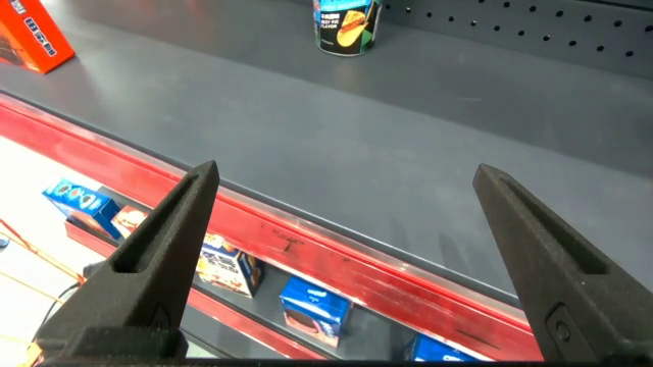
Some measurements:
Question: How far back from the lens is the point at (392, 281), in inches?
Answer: 8.3

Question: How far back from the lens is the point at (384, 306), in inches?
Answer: 8.8

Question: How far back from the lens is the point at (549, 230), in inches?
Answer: 3.6

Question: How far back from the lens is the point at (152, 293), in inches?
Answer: 2.9

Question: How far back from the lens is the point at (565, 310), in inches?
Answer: 3.0

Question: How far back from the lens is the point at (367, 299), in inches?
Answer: 8.9

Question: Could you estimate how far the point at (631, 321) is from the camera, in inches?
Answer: 2.6

